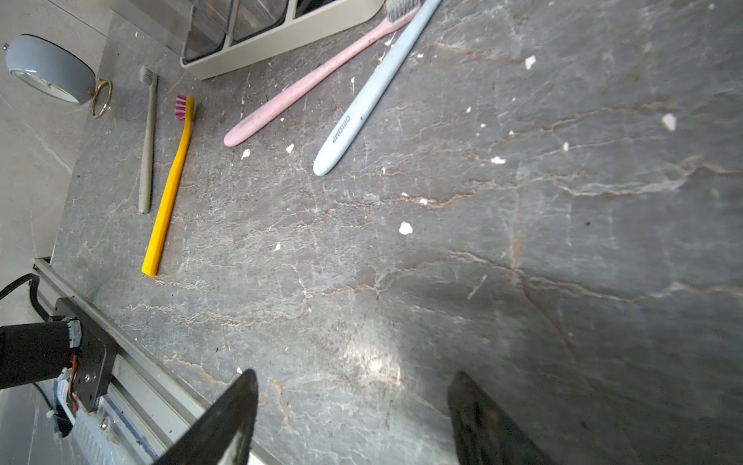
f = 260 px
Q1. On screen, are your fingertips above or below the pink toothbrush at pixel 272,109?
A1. below

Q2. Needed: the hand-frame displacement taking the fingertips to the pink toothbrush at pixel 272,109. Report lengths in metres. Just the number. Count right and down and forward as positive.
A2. (-0.070, -0.077, 0.164)

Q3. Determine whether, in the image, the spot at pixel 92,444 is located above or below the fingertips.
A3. below

